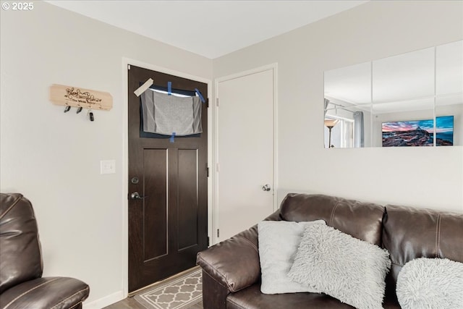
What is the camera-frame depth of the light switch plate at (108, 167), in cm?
227.1
